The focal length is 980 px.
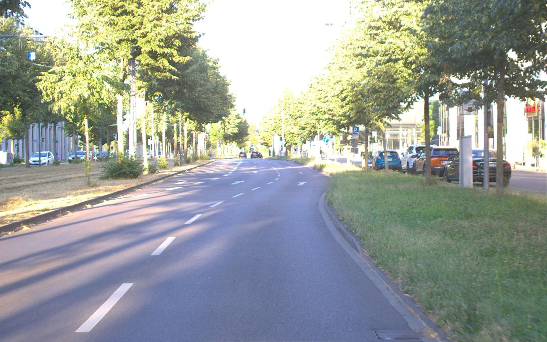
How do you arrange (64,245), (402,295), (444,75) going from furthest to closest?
(444,75) > (64,245) > (402,295)

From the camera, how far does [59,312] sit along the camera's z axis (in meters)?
9.38

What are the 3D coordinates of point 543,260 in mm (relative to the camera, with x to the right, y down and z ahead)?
(3437, 1163, 12329)

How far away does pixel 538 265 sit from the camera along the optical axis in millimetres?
11976

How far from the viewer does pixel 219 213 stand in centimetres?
2325

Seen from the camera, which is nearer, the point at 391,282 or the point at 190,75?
the point at 391,282

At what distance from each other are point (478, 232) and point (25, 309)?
8.32m

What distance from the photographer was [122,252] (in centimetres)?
1454

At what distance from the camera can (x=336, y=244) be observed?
53.0 feet

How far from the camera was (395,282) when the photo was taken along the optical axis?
11.5 meters

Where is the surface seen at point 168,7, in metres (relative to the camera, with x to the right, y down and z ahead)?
(-4.30, -6.65, 40.80)

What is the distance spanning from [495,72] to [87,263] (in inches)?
573

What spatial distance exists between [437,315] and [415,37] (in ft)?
75.8

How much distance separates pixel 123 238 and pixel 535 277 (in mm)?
7997

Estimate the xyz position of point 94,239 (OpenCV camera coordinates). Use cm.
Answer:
(-300, 121, 1654)

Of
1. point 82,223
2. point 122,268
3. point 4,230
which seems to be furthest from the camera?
point 82,223

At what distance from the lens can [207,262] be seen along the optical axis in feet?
43.8

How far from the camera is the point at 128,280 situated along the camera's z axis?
11.6 m

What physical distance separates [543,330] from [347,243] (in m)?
8.70

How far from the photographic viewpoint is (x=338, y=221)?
68.7 feet

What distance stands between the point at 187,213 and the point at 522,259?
39.6 feet

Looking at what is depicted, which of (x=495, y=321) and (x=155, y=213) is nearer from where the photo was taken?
(x=495, y=321)

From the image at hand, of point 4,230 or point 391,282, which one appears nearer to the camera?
point 391,282
